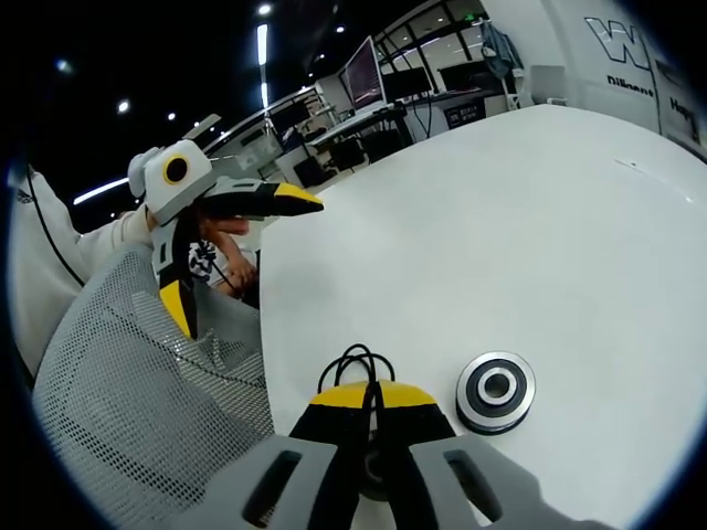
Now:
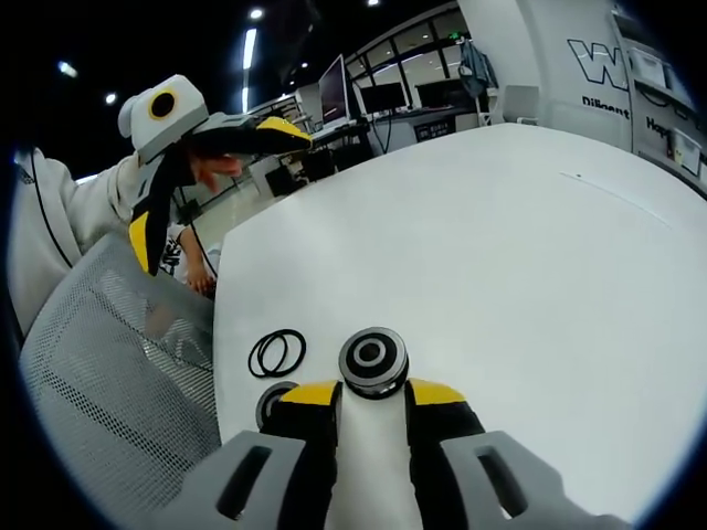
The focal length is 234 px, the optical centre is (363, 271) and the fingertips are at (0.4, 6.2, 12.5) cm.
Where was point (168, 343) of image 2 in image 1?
[205, 358]
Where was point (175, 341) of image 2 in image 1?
[211, 352]
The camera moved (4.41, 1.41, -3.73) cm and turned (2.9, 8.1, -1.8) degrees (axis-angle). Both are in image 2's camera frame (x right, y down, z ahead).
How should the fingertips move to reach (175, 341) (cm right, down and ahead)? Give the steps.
Match in image 1: (211, 352)
Lens distortion: too large to triangulate
Estimated depth: about 20.6 cm
Right of the camera: about -23.0 cm
Down from the camera: about 8.6 cm
Offset = (right, down, depth) - fingertips = (-23.0, 8.6, 20.6) - (0.4, 6.2, 12.5) = (-23.4, 2.4, 8.1) cm
Between the fingers? no
